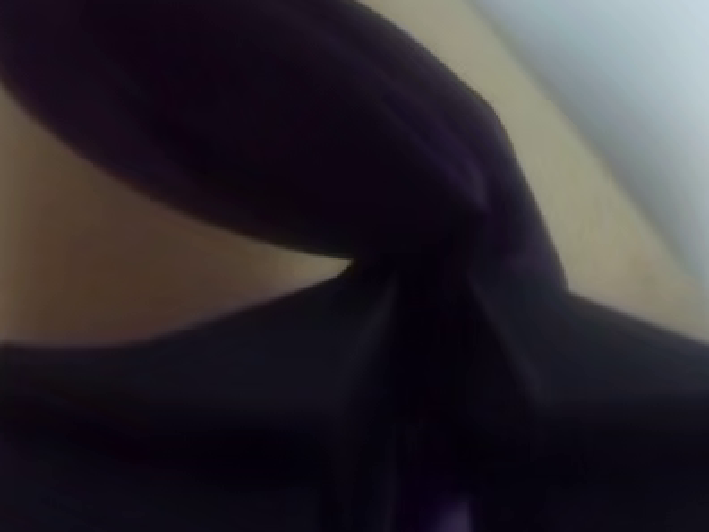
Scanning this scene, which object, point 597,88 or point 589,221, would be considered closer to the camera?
point 589,221

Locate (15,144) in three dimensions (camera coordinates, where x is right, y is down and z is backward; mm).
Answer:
(-155, -45, -245)

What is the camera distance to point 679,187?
1.646ft

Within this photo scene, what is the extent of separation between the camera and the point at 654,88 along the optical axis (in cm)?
46.0

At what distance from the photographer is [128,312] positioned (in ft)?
0.83

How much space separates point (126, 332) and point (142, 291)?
2.0 centimetres

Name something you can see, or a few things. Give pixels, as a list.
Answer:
- dark t-shirt (205,95)

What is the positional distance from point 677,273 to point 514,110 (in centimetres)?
17.9

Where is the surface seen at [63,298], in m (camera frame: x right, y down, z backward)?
(-0.123, 0.020, -0.242)

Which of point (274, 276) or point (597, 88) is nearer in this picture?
point (274, 276)

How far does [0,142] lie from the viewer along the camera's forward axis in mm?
244

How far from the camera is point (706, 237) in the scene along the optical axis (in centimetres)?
51.3

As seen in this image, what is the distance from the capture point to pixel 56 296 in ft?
0.79

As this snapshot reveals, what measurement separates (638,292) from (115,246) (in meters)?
0.33

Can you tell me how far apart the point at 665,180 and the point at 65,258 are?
489 millimetres

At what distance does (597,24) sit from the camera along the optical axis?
1.501ft

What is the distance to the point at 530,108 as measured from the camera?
0.40 meters
